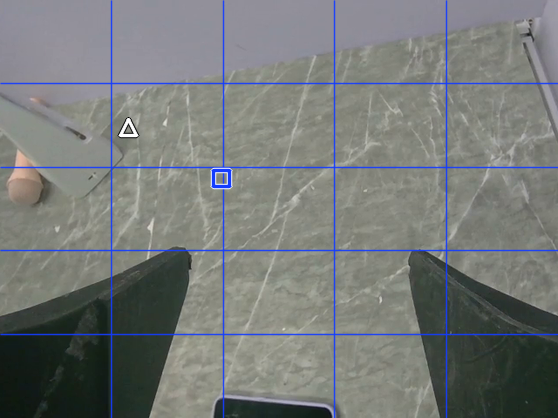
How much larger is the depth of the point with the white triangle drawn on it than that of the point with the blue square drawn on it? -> Roughly 10.1 cm.
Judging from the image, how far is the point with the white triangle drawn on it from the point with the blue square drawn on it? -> Roughly 23.0 cm.
